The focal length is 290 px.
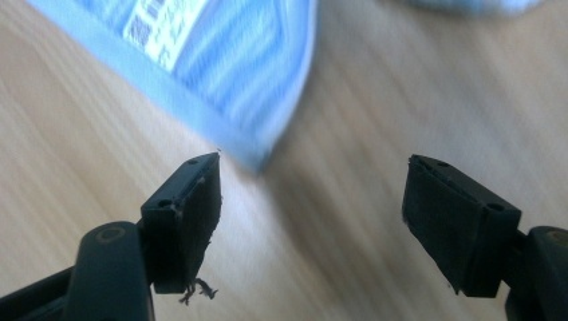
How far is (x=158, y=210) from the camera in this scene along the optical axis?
2.58 inches

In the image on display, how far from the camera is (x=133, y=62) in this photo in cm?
12.5

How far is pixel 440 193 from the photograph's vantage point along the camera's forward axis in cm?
8.1

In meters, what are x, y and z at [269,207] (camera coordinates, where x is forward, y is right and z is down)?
(0.130, -0.006, 0.021)

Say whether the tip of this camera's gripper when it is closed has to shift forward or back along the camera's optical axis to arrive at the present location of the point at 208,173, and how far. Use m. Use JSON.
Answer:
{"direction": "back", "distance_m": 0.026}

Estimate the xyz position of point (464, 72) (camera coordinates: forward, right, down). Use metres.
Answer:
(0.117, 0.073, -0.035)

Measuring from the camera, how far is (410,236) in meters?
0.127

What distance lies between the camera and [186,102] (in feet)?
0.413

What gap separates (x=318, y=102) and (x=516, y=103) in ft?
0.262

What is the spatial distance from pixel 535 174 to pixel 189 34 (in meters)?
0.155

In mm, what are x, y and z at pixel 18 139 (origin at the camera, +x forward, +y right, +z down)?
(135, -124, -10)

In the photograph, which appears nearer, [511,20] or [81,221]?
[511,20]

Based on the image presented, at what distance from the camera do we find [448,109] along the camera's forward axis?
0.390 ft

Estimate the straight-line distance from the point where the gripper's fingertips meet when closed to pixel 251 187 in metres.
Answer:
0.029

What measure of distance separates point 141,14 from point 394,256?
151 mm

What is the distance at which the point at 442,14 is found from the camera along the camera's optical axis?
0.114m

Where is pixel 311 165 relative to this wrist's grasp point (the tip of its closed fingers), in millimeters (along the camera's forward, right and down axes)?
(14, 3, -4)

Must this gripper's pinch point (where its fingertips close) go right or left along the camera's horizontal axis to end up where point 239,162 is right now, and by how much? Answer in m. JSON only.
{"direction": "left", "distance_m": 0.028}

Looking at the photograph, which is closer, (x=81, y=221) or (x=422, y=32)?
(x=422, y=32)

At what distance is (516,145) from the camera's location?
119 mm

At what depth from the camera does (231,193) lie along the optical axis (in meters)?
0.130

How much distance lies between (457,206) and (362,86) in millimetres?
64

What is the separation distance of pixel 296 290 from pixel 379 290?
0.038m

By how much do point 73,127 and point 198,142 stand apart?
0.059m
